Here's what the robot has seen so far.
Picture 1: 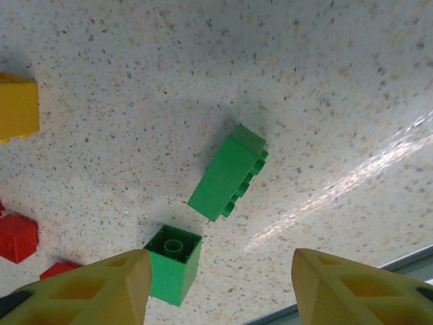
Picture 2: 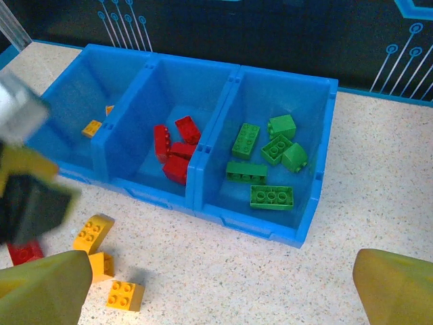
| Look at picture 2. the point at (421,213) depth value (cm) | 39.1 |
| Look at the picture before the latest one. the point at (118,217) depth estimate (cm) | 21.2 |
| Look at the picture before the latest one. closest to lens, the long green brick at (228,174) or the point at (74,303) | point at (74,303) |
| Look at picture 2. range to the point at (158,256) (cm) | 39.4 |
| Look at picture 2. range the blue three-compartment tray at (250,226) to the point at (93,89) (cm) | 41.5 |
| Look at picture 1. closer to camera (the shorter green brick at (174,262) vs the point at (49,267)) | shorter green brick at (174,262) |
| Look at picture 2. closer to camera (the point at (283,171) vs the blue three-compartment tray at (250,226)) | blue three-compartment tray at (250,226) |
